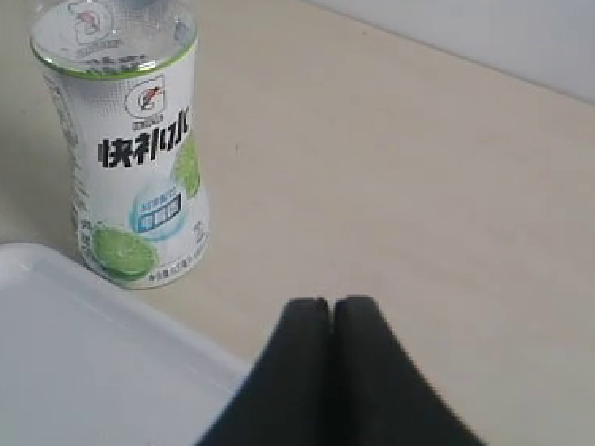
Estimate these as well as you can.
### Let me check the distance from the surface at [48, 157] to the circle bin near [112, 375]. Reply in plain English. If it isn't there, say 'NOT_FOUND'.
NOT_FOUND

